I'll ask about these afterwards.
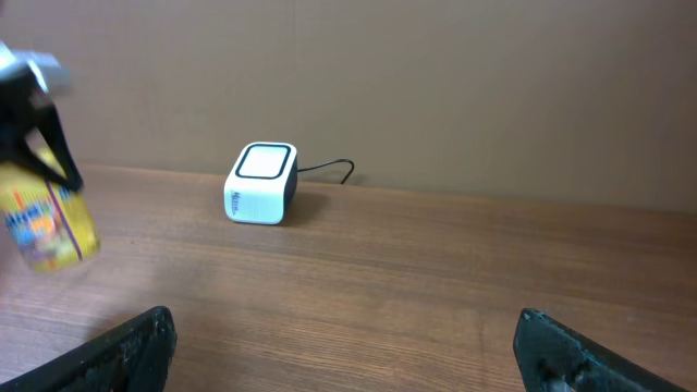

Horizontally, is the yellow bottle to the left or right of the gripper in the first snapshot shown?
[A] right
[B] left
[B] left

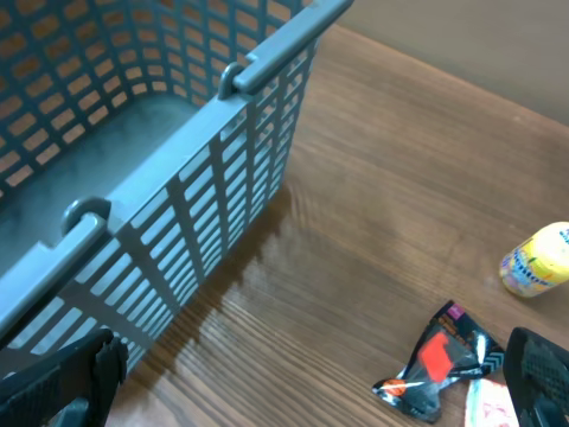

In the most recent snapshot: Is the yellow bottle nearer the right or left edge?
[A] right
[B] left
[A] right

